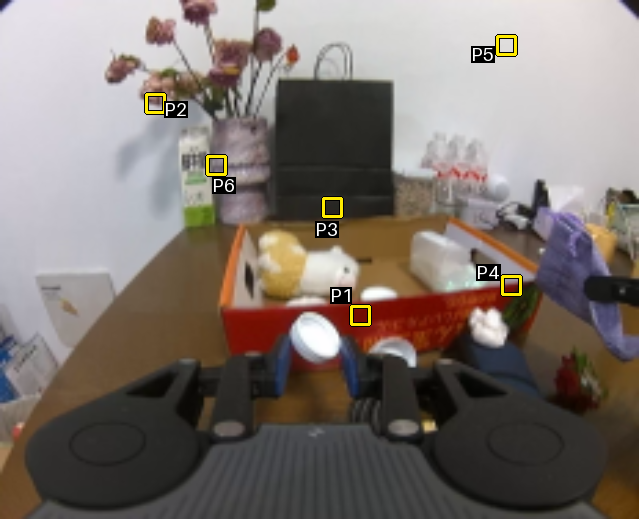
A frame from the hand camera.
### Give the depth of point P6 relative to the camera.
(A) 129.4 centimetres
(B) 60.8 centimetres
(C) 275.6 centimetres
B

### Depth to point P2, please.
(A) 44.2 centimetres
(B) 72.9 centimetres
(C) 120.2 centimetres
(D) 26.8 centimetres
A

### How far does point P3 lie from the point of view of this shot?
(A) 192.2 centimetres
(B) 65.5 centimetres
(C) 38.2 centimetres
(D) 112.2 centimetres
B

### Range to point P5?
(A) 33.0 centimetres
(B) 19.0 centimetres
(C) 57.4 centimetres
C

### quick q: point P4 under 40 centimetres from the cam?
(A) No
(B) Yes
B

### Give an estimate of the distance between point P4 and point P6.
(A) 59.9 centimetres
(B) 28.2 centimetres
A

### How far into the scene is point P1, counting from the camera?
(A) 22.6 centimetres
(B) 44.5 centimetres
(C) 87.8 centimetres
A

